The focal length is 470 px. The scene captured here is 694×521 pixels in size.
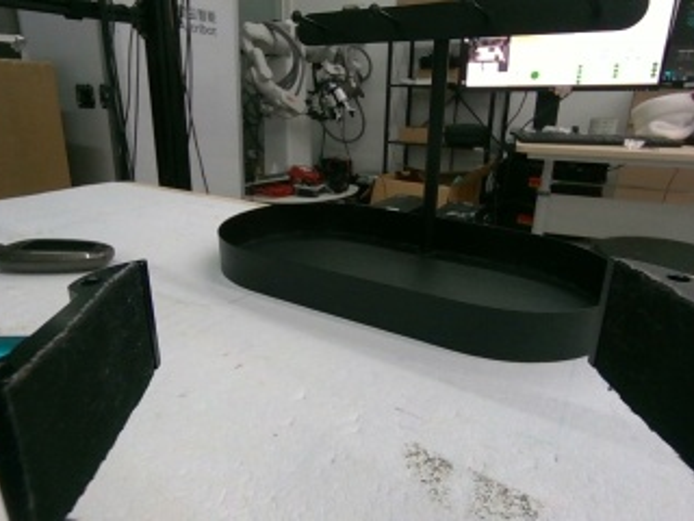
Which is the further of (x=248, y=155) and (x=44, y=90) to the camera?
(x=248, y=155)

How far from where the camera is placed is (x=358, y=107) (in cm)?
345.6

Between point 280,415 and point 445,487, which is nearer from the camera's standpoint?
point 445,487

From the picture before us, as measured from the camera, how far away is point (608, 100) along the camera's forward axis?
2726 mm

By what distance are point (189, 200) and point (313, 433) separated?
471mm

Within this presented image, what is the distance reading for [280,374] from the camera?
0.23 m

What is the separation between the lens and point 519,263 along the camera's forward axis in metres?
0.38

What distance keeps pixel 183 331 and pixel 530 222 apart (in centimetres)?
287.4

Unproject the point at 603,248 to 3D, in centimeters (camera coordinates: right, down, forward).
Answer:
(57.3, -2.6, 108.0)

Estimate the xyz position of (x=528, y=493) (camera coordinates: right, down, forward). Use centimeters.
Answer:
(6.3, 8.1, 16.6)

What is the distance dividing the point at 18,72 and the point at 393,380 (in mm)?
2026

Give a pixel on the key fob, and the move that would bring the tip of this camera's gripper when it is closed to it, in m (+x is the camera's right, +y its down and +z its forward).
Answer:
(42, 255), offset (-0.238, -0.011, 0.237)

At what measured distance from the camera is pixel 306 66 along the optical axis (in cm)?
304.0

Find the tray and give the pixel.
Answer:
[406,305]

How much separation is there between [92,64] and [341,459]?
230.9cm

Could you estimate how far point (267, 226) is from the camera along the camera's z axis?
0.44 metres

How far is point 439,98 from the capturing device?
36.0cm

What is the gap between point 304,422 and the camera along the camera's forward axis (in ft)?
0.65

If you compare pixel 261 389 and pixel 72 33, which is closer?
pixel 261 389
